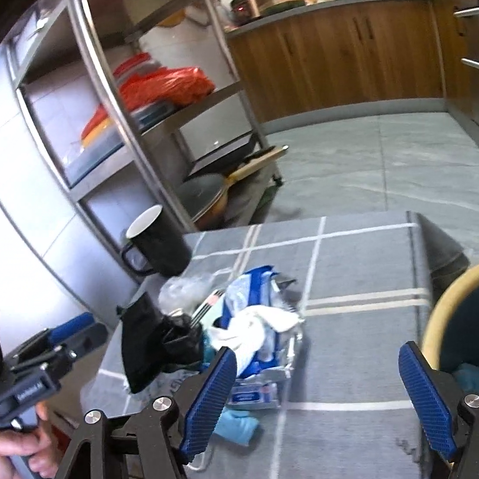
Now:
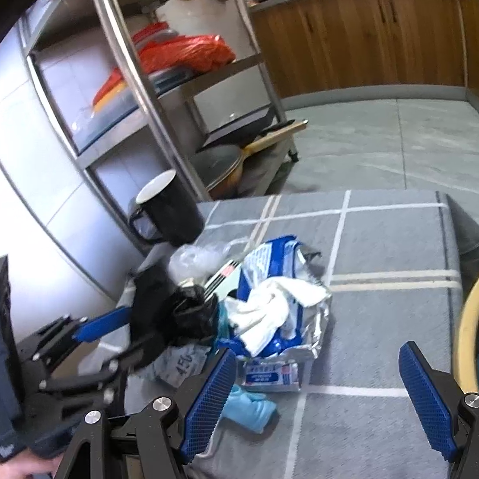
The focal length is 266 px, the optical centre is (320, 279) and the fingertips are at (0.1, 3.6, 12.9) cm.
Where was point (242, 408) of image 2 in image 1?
[227, 424]
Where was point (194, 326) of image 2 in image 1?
[183, 353]
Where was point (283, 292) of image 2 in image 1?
[260, 320]
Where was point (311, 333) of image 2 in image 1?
[285, 355]
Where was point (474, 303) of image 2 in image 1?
[439, 319]
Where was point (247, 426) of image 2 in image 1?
[233, 440]
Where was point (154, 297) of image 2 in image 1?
[145, 328]
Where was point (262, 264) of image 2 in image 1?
[242, 293]
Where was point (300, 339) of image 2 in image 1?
[276, 361]
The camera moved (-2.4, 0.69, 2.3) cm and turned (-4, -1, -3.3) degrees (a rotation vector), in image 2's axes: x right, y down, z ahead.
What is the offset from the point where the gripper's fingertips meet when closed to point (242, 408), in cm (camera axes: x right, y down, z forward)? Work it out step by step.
In image 1: (227, 424)
Lens distortion: too large to triangulate
Depth ≈ 18.3 cm
Right of the camera ≈ -6.1 cm
Down from the camera ≈ 10.0 cm
From the fingertips = (right, down, depth) − fingertips = (-6.1, 10.0, 18.3) − (0.1, 3.6, 12.9) = (-6.2, 6.4, 5.4) cm
Between the fingers? no
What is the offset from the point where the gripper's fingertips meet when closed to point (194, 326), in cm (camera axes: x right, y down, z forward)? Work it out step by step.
In image 1: (183, 353)
Lens distortion: too large to triangulate
Depth ≈ 21.7 cm
Right of the camera ≈ -11.2 cm
Down from the camera ≈ 4.2 cm
From the fingertips = (right, down, depth) − fingertips = (-11.2, 4.2, 21.7) − (0.1, 3.6, 12.9) = (-11.3, 0.6, 8.8) cm
Between the fingers? no
